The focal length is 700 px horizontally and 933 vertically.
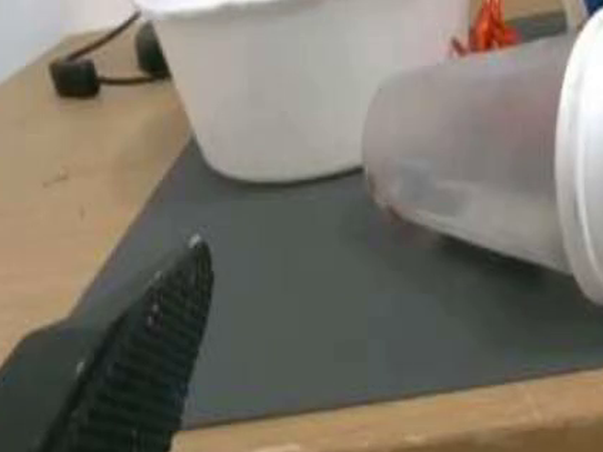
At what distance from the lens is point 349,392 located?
0.277m

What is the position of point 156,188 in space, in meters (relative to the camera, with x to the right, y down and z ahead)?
(-0.091, -0.019, 0.474)

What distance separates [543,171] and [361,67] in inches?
6.49

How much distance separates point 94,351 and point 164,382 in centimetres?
1.7

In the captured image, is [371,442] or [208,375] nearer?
[371,442]

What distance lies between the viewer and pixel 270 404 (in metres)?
0.286

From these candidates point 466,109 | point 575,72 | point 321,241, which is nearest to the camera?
point 575,72

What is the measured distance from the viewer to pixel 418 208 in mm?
326

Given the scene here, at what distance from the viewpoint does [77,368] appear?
9.0cm

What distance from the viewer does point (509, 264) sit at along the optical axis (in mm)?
309

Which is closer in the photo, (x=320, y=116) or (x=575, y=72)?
(x=575, y=72)

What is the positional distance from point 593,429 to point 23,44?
0.867 meters

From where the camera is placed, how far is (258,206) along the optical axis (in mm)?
420

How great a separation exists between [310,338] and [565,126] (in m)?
0.135

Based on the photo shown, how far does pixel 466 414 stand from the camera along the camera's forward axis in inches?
9.96

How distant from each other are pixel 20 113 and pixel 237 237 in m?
0.371

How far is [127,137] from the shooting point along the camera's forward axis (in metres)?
0.574

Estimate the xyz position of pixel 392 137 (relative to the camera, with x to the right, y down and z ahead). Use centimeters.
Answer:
(4.4, -3.1, 32.7)

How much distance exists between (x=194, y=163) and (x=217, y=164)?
38mm

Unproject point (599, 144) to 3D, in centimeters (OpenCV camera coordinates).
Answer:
(10.2, -2.1, 22.4)

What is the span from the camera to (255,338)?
32.2 centimetres

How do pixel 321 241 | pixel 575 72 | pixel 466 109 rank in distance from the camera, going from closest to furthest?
pixel 575 72
pixel 466 109
pixel 321 241
